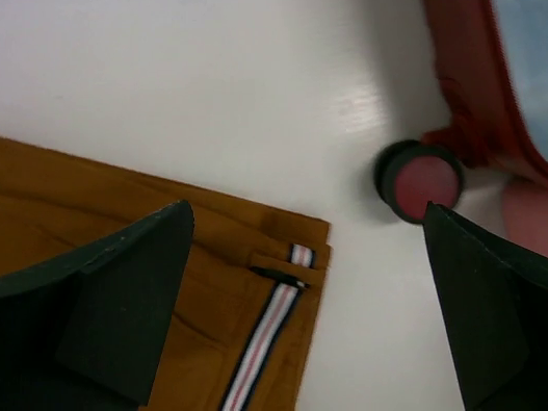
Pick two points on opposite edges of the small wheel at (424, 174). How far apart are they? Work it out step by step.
Actual size ≈ 5.6 cm
Endpoints: (381, 197), (455, 159)
Size in pixels = √((455 - 381)² + (197 - 159)²) = 83 px
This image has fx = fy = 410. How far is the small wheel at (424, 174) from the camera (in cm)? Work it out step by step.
Distance from the camera = focal length · actual size / size in pixels = 410 · 5.6 / 83 = 27.7 cm
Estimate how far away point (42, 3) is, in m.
0.29
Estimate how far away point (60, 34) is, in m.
0.29
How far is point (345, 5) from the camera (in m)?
0.31
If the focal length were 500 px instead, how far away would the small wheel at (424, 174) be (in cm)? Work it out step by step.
Distance from the camera = focal length · actual size / size in pixels = 500 · 5.6 / 83 = 33.7 cm
